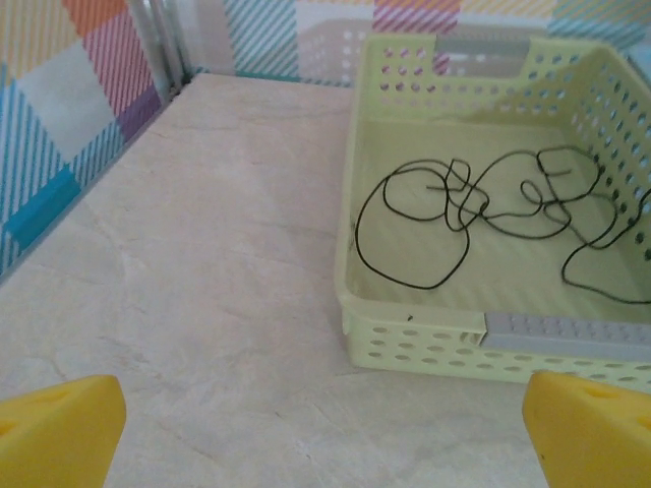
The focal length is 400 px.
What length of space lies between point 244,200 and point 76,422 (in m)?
0.269

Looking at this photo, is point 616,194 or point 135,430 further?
point 616,194

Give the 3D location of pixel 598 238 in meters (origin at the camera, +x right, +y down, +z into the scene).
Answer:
(0.203, -0.005, 0.288)

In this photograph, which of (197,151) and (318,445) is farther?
(197,151)

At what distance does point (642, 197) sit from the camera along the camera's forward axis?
0.895ft

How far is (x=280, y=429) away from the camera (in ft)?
0.712

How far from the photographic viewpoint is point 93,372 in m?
0.240

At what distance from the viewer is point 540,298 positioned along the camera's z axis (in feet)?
0.865

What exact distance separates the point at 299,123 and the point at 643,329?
0.334 m

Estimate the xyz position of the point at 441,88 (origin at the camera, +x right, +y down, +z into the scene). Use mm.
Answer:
(115, -148, 375)

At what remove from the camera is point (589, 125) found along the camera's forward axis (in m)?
0.343

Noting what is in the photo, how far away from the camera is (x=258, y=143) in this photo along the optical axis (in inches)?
15.28

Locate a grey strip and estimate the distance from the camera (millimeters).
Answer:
(565,333), 159 millimeters

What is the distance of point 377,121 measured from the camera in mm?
400

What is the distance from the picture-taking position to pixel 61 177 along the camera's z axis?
393mm

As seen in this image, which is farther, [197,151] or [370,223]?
[197,151]

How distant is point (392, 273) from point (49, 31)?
369mm

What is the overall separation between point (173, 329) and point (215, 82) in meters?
0.329
